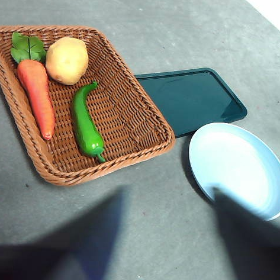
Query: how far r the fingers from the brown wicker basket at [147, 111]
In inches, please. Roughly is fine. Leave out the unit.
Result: 12
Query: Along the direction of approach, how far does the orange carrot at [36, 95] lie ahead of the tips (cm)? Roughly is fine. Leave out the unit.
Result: 27
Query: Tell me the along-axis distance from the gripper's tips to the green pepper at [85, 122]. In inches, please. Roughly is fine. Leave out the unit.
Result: 10
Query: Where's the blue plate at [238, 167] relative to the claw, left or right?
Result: right
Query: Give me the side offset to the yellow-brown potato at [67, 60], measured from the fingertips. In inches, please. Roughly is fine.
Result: left: 6
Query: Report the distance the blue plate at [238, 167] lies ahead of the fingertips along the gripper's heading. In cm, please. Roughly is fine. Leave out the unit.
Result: 34
